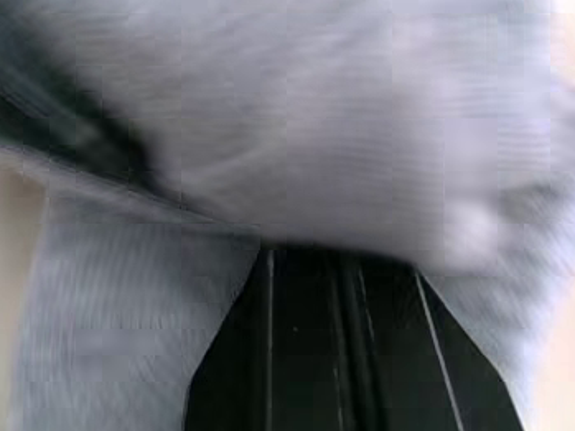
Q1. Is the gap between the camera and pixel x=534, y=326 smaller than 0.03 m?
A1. no

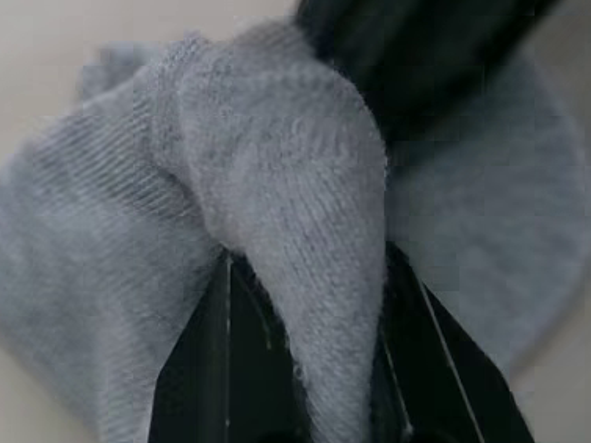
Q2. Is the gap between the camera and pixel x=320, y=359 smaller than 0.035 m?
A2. no

